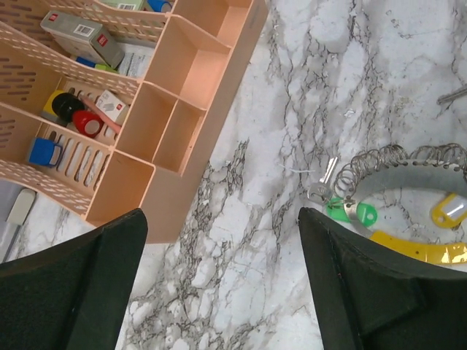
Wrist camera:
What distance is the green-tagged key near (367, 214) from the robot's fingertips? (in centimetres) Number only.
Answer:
19.1
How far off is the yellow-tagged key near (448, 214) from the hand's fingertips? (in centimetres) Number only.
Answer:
22.7
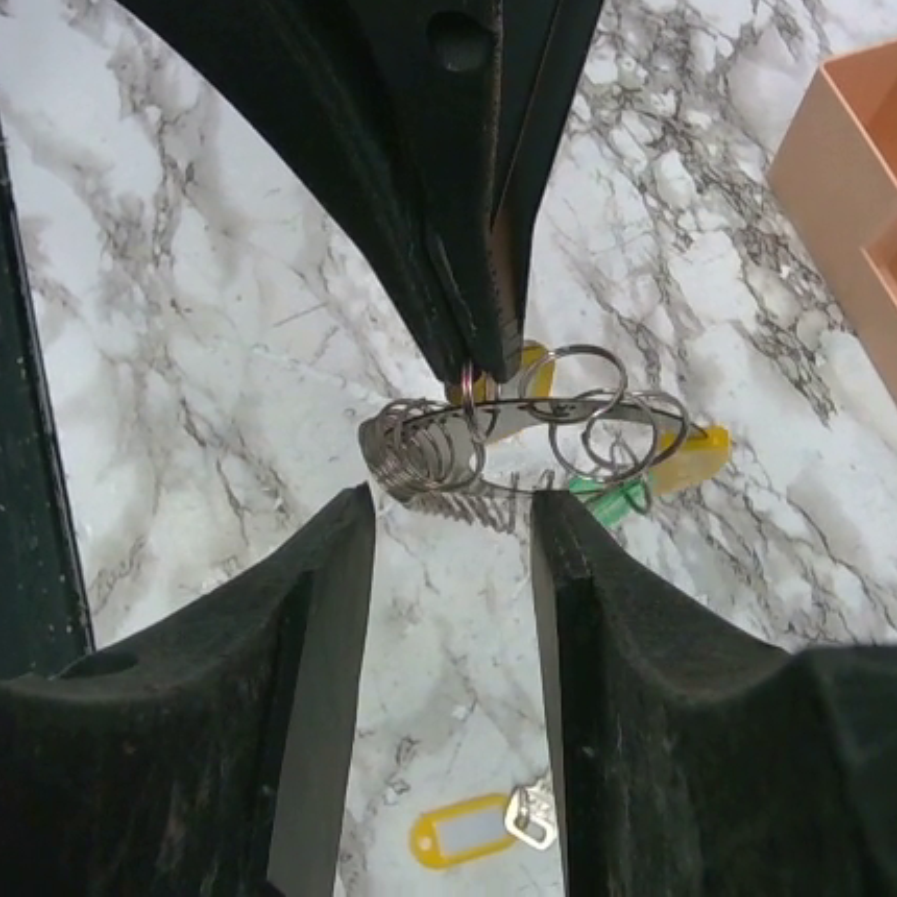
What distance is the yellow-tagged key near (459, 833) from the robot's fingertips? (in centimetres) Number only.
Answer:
26.7
